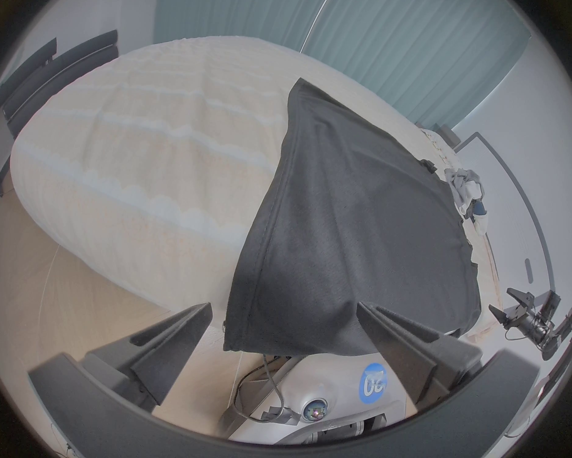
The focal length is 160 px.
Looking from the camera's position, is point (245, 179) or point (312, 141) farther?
point (312, 141)

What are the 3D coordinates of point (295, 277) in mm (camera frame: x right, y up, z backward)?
(6, -32, -105)

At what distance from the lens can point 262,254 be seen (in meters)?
0.101

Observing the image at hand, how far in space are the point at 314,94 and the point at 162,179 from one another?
30.0 centimetres

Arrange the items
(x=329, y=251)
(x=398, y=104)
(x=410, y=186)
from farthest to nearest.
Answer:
(x=398, y=104)
(x=410, y=186)
(x=329, y=251)

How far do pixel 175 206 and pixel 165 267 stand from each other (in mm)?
40

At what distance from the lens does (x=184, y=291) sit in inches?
3.35

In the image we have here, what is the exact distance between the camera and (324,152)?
0.557ft

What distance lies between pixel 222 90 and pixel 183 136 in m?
0.120

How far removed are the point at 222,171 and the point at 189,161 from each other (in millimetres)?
29

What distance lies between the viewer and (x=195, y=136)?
0.388 ft

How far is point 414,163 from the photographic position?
0.922 ft

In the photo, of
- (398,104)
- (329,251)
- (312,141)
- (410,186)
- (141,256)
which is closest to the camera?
(141,256)

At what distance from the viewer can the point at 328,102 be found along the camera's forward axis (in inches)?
9.59

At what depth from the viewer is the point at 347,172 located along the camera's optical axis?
0.168 m

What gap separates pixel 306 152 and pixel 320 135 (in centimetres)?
5.4

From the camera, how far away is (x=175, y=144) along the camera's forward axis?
10.8 centimetres

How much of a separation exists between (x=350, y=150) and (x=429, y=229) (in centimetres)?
17.1

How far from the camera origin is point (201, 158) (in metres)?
0.113

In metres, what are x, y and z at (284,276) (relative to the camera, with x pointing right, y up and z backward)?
(-0.001, -0.032, -0.103)

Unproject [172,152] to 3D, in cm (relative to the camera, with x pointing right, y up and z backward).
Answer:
(-9.2, 6.2, -10.5)

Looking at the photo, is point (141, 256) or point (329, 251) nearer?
point (141, 256)

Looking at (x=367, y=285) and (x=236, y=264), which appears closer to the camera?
(x=236, y=264)
